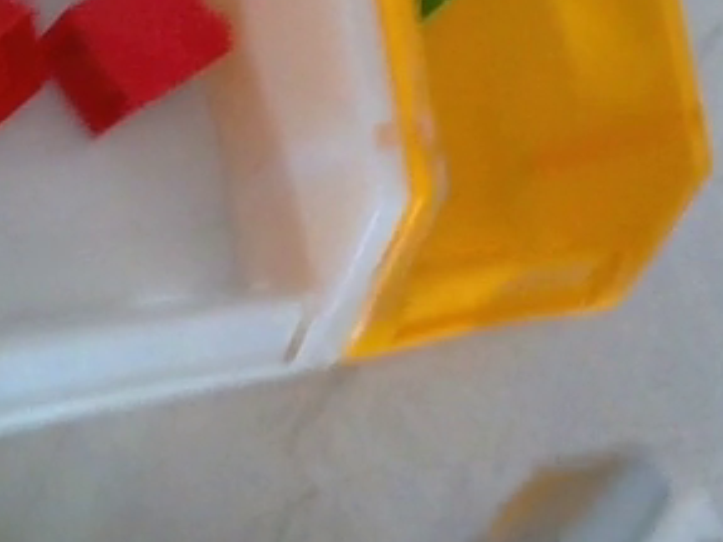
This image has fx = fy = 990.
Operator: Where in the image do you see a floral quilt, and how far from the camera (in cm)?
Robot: I don't see any floral quilt in this image.
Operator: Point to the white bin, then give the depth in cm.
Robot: (111, 272), 28.3 cm
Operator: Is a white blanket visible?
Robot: no
